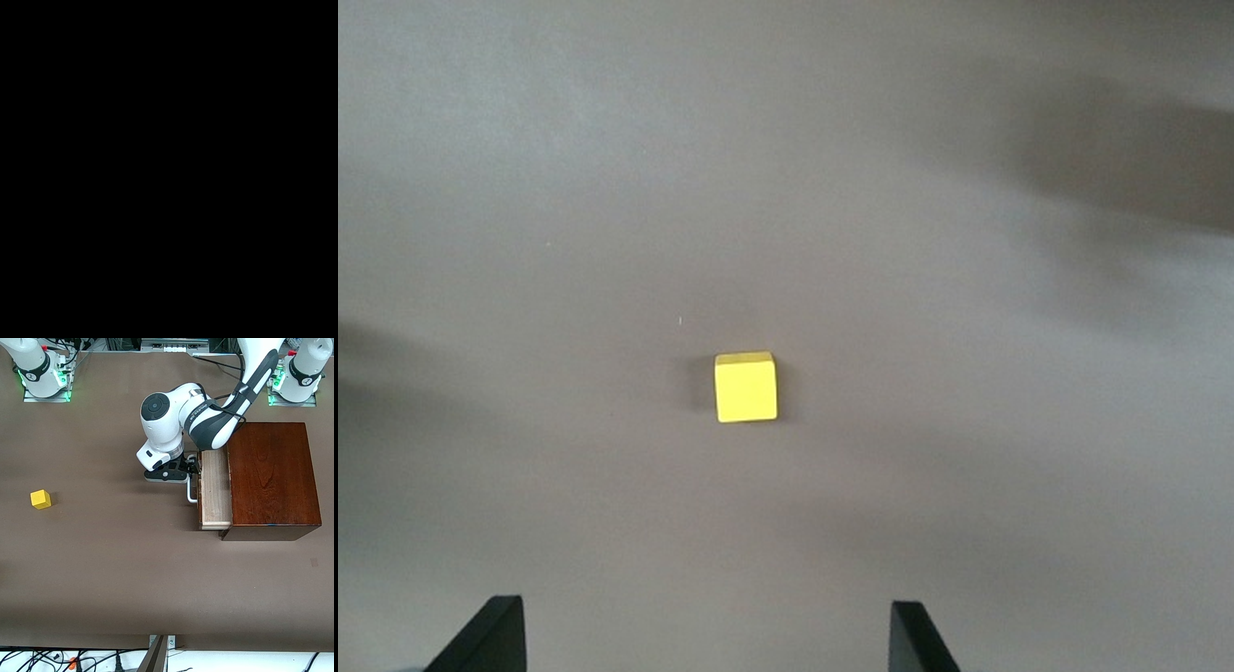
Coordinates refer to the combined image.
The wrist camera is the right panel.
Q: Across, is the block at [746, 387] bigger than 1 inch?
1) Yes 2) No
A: 1
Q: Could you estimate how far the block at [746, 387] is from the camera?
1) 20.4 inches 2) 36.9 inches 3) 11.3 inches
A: 1
